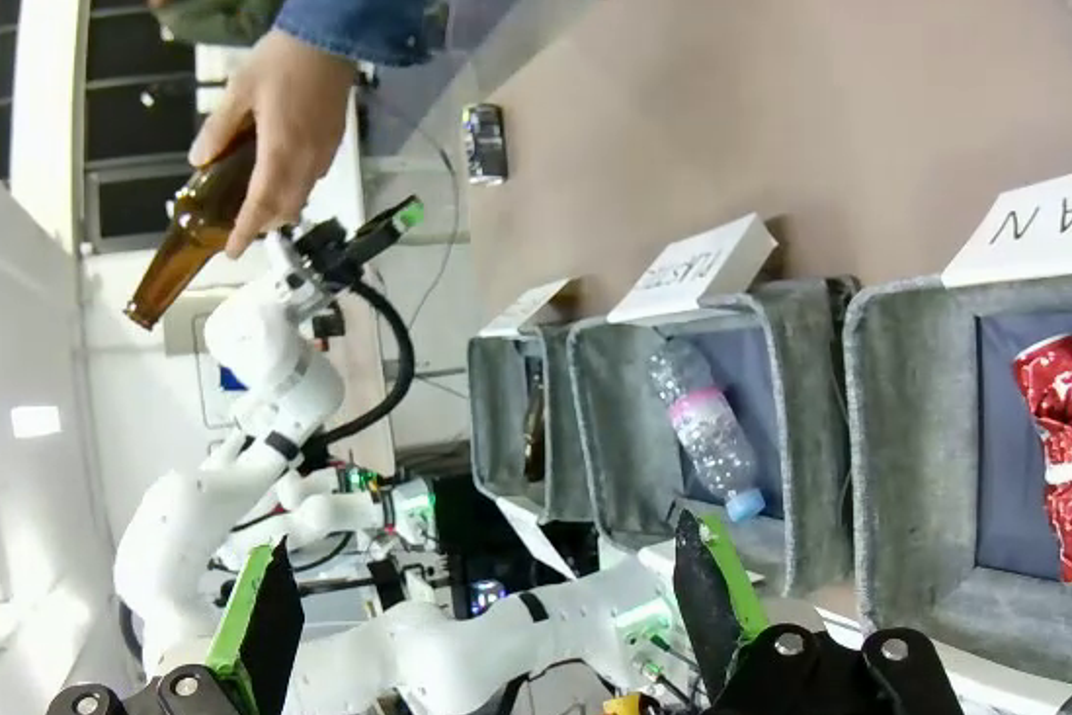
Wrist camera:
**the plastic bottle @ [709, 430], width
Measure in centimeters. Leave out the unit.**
4.8

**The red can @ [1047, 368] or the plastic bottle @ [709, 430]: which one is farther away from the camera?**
plastic bottle

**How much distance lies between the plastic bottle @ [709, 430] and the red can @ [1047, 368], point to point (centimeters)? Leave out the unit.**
32.6

